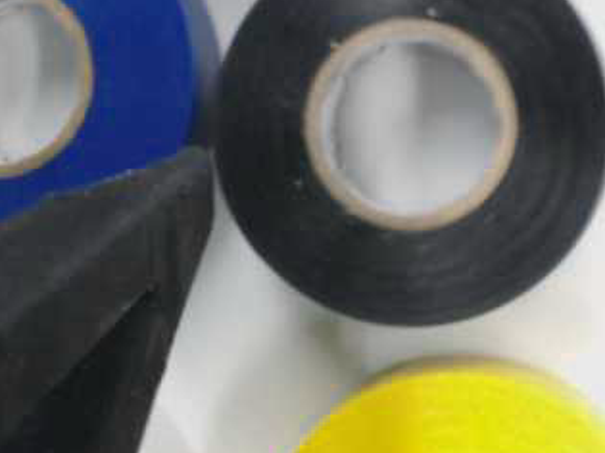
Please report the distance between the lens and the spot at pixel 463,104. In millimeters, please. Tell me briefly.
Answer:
Looks like 228 millimetres.
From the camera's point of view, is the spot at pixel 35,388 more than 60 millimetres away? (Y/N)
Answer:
Y
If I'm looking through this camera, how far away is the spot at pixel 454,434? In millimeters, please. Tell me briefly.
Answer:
The camera is 209 millimetres from the spot at pixel 454,434.
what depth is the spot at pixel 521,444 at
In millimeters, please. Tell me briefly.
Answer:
206 millimetres from the camera.
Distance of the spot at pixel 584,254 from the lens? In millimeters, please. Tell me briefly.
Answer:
226 millimetres from the camera.
